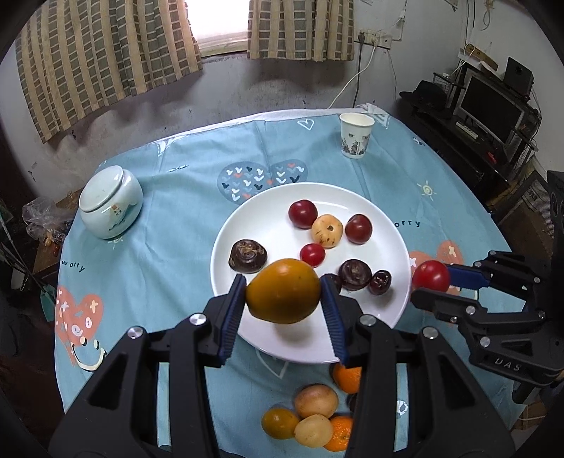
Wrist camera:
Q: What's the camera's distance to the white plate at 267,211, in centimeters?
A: 31.7 cm.
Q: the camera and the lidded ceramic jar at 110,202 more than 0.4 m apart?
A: No
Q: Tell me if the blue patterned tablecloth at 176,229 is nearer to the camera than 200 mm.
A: No
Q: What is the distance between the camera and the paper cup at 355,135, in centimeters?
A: 37.9 cm from the camera.
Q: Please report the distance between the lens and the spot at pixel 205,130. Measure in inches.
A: The camera is 19.3 in from the spot at pixel 205,130.
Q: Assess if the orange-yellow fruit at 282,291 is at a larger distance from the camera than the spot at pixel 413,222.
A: No
